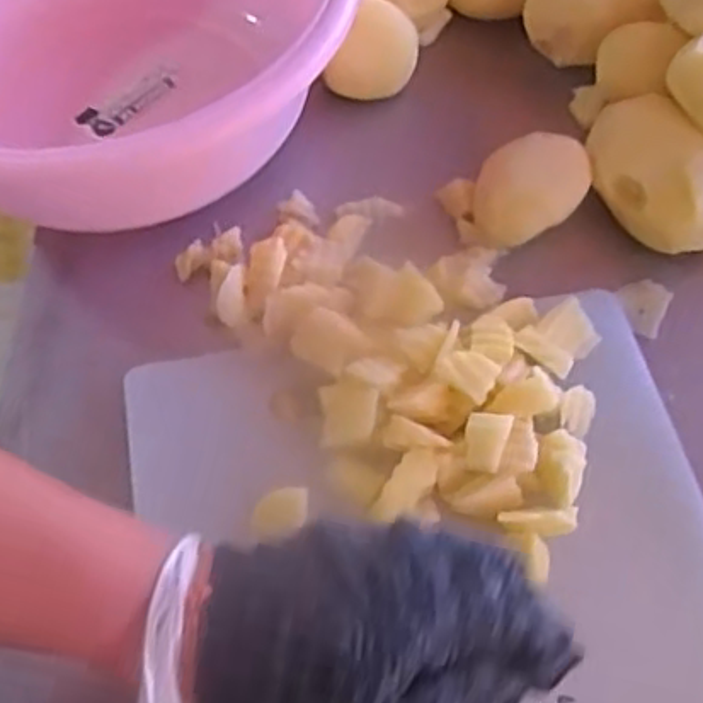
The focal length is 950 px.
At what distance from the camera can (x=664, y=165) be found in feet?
1.637

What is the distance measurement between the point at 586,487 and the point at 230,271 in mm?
206

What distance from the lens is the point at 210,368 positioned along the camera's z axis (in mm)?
470

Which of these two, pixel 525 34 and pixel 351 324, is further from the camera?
pixel 525 34

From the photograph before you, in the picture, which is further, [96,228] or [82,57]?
[82,57]

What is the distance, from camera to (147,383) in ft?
1.543

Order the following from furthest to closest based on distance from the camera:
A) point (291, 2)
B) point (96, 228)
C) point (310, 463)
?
point (291, 2), point (96, 228), point (310, 463)

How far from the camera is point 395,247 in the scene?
521 millimetres

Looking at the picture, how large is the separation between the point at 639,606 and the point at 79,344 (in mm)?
304

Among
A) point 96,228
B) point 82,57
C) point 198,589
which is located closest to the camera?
point 198,589

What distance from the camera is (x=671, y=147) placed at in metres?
0.499

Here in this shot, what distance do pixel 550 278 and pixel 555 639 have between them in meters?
0.255

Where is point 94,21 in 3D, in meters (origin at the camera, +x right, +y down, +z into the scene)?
(-0.173, -0.222, 0.646)

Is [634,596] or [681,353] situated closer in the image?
[634,596]

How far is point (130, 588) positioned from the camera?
286 millimetres

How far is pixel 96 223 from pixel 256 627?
0.973 ft

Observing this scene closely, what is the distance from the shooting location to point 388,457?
43.3 centimetres

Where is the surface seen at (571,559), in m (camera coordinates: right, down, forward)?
(0.096, 0.091, 0.416)

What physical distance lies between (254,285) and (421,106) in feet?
0.605

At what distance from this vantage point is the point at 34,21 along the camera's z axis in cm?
65.4

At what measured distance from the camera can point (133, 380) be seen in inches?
18.57

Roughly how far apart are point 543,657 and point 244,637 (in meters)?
0.097

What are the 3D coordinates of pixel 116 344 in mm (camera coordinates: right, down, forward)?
(-124, -3, 503)
